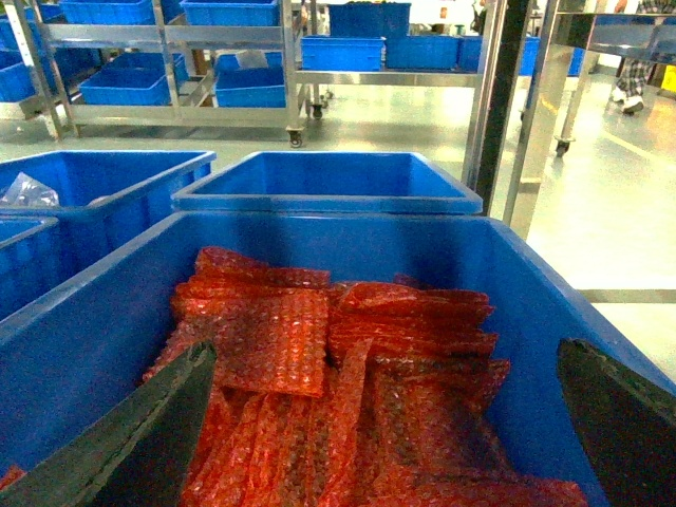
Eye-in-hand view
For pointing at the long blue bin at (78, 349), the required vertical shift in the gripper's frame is down.
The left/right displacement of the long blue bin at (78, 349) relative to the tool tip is 18.6 cm to the left.
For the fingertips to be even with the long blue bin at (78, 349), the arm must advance 13.0 cm.
